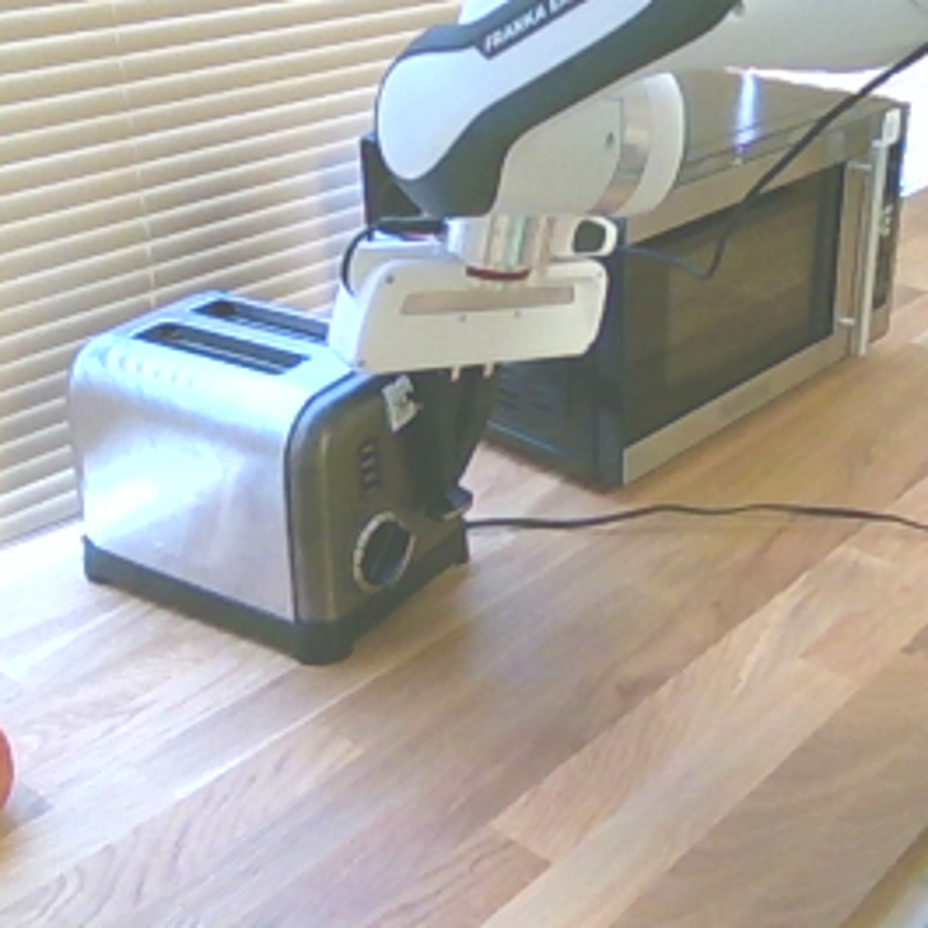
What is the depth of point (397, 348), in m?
0.887
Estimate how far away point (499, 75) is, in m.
0.689
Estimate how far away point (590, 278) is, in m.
0.958
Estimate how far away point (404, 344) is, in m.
0.889
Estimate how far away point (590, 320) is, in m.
0.979
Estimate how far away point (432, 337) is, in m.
0.901
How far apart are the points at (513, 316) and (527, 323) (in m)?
0.014
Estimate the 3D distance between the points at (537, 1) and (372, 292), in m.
0.245
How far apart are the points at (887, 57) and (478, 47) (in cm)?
20.0
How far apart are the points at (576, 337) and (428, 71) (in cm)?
29.1
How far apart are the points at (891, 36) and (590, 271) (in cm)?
36.8
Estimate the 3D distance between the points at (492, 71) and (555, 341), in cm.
29.8
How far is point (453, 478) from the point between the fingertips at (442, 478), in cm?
1.3
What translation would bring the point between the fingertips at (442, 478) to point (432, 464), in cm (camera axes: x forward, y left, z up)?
-0.8, 0.7, 1.0
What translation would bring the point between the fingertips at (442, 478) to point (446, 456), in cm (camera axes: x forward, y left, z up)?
-2.3, -0.5, 1.4
